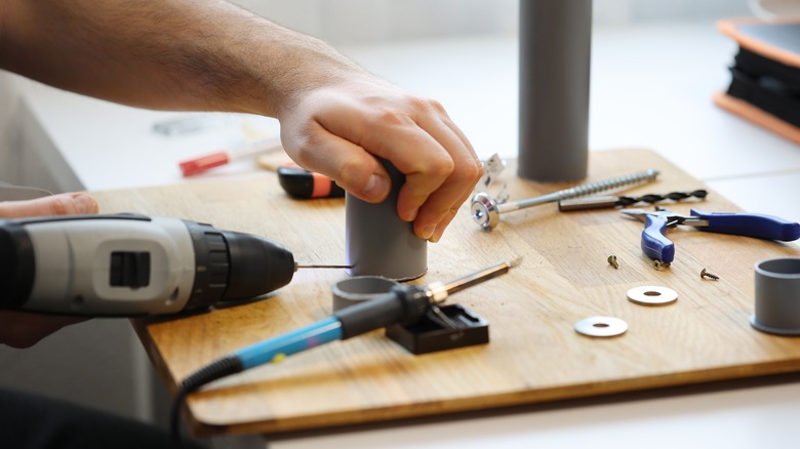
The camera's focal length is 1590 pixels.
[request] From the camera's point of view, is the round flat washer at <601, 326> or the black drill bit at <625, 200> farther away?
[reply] The black drill bit.
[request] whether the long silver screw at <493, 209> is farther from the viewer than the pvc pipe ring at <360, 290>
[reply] Yep.
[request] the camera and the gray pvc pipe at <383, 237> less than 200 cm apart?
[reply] Yep.
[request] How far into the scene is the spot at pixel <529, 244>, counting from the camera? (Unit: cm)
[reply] 105.2 cm.
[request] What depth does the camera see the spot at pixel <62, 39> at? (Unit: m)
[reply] 1.189 m.
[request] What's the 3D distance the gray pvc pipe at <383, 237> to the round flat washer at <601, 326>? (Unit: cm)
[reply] 15.2 cm.
